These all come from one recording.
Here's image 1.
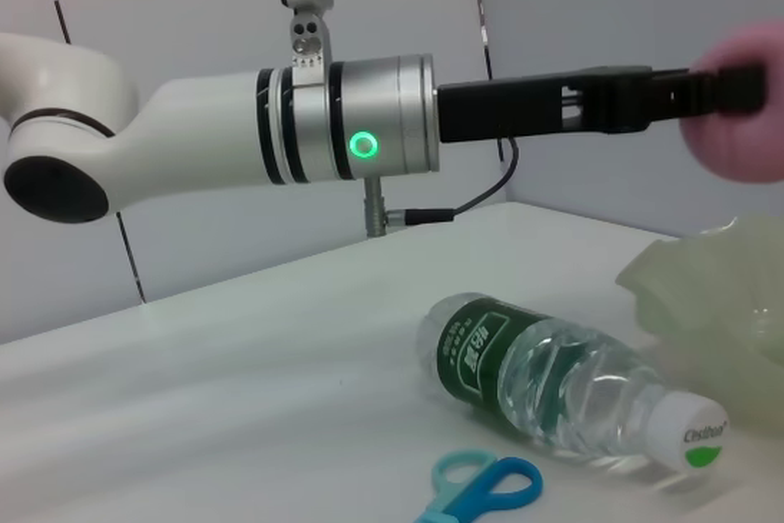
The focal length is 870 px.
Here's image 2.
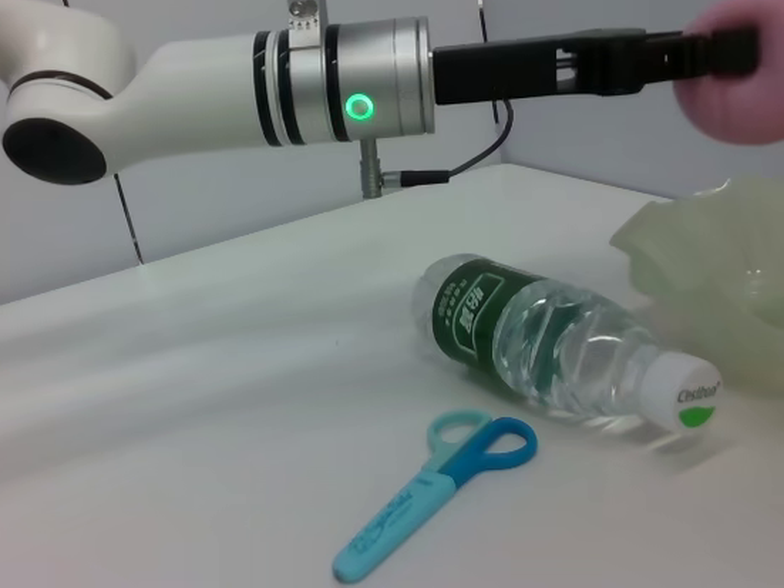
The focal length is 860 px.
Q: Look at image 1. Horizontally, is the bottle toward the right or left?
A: right
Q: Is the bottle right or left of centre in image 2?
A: right
